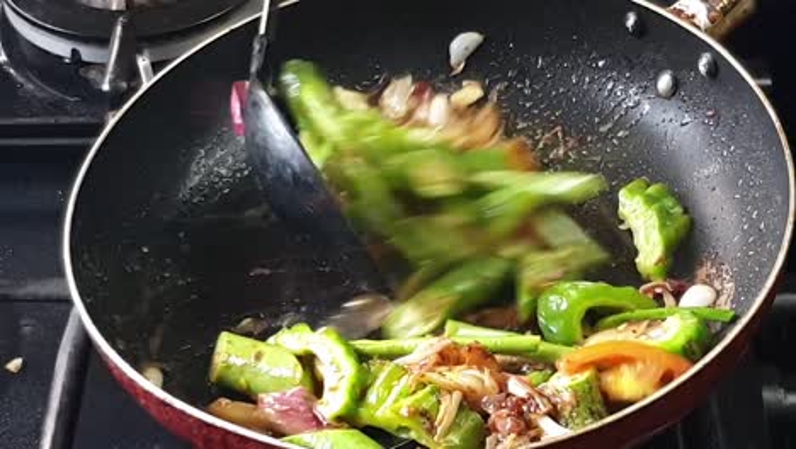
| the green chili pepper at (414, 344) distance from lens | 28 inches |
